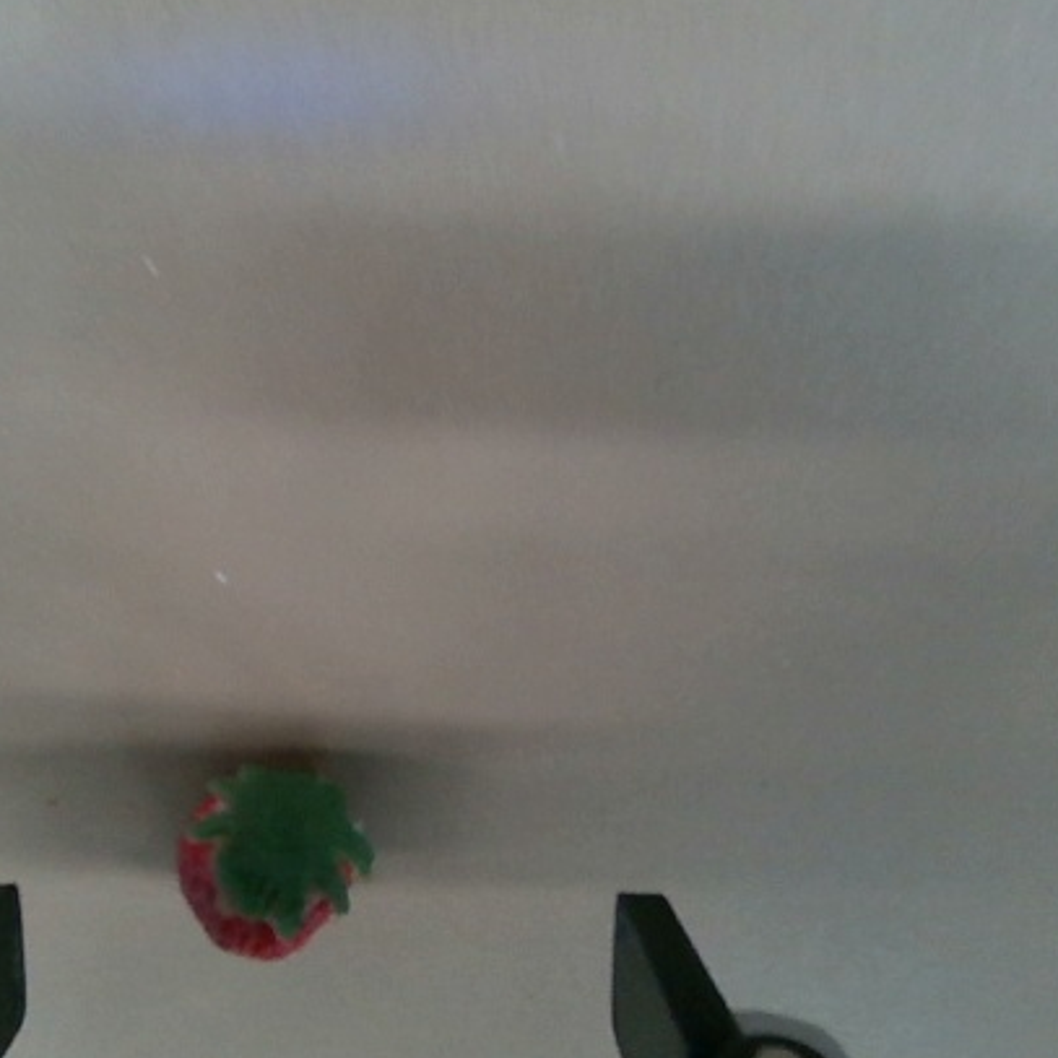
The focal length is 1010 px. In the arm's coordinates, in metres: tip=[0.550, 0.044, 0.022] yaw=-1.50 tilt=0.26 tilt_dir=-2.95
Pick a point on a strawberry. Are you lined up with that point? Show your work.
Strawberry: at (274, 851)
Going straight down, the gripper lands at: (328, 882)
Offset right in the picture ≈ -0.009 m
Offset up in the picture ≈ 0.005 m
Picture right, in the arm's axes = (cos(yaw), sin(yaw)) = (cos(-1.50), sin(-1.50)) = (0.071, -0.997)
Picture up, in the arm's axes = (-sin(yaw), cos(yaw)) = (0.997, 0.071)
Move = offset right × picture right + offset up × picture up = -0.009 × (0.071, -0.997) + 0.005 × (0.997, 0.071) = (0.004, 0.009) m
Goal = tip + move = (0.550, 0.044) + (0.004, 0.009) = (0.554, 0.053) m
Length of the move = √(0.004² + 0.009²) = 0.010 m
Lined up (within 0.02 m)? 0.010 < 0.02, so yes
